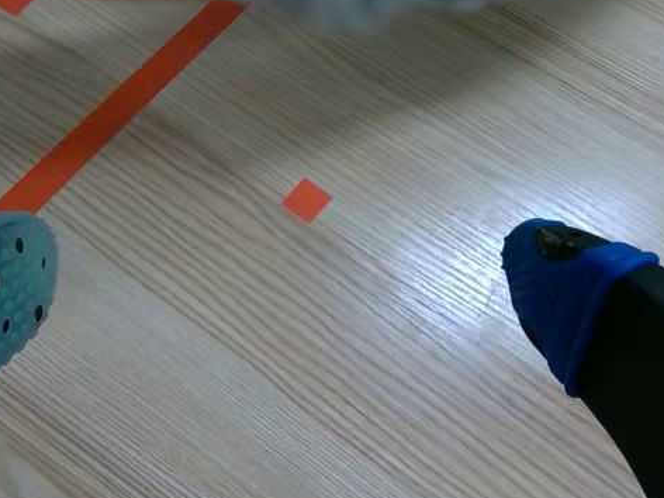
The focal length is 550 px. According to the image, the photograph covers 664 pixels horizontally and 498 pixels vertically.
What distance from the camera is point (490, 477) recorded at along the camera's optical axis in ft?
0.855

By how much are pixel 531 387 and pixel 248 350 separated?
14.1 cm

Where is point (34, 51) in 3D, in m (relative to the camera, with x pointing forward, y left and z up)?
(0.308, 0.171, 0.114)

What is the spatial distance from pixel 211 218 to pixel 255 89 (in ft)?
0.273

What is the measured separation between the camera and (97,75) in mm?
307

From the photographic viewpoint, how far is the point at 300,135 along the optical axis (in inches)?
12.12

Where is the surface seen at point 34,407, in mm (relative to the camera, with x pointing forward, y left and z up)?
(251, 135, -72)

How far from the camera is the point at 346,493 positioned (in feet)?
0.829

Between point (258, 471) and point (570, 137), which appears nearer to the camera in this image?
point (258, 471)

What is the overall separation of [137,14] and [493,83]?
220 mm

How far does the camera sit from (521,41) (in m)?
0.345

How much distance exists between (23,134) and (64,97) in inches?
1.17

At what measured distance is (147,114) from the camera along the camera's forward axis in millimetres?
303

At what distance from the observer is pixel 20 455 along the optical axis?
9.60 inches

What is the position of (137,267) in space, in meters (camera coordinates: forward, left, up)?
(0.276, 0.097, -0.009)

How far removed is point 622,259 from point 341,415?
199 mm

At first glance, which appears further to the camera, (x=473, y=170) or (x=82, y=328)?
(x=473, y=170)

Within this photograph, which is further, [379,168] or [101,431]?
[379,168]

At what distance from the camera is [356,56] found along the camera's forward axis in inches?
12.94

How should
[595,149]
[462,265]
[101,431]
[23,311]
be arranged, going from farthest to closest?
[595,149] → [462,265] → [101,431] → [23,311]

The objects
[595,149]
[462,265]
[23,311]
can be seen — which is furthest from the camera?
[595,149]

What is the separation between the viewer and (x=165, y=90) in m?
0.309

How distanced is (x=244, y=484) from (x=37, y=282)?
0.176 m
